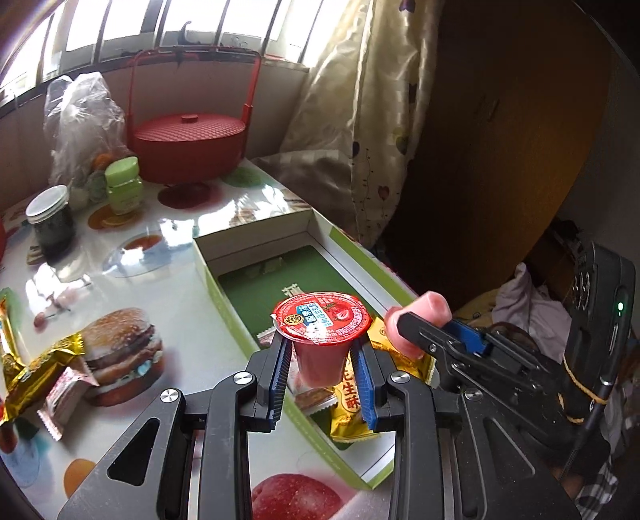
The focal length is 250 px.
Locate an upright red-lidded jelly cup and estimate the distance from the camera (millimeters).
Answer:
(321,322), 106 millimeters

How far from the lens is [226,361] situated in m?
0.173

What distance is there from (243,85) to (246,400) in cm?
65.8

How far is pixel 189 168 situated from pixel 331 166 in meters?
0.377

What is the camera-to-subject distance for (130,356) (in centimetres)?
14.5

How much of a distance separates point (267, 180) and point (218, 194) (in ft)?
0.325

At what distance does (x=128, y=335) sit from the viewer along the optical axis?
15.5cm

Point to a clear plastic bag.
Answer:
(80, 119)

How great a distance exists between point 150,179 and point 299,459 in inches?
16.27

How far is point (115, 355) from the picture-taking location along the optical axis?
0.139 m

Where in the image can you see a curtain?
[380,119]

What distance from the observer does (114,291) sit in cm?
17.6

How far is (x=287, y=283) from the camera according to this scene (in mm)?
244

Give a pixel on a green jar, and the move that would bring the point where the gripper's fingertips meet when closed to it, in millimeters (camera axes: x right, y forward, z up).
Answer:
[121, 184], offset (-247, 93, 141)

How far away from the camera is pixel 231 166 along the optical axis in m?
0.385

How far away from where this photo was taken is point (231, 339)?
0.188m

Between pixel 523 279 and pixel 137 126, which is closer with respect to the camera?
pixel 137 126

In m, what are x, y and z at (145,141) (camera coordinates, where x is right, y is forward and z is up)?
(-0.260, 0.265, 0.192)

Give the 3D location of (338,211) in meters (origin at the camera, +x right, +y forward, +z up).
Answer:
(0.052, 0.620, 0.148)

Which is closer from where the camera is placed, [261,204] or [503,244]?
[261,204]

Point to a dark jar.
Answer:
(50, 220)

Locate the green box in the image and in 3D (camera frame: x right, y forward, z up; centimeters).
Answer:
(276,236), at (-4.7, 27.4, 3.6)

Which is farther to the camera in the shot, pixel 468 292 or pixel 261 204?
pixel 468 292
